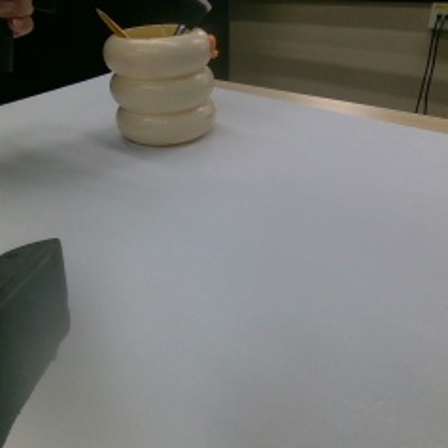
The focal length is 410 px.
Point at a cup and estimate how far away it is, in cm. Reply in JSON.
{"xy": [161, 80], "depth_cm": 36.8}
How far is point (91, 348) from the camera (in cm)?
20.1
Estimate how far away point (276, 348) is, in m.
0.196
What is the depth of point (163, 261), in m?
0.255
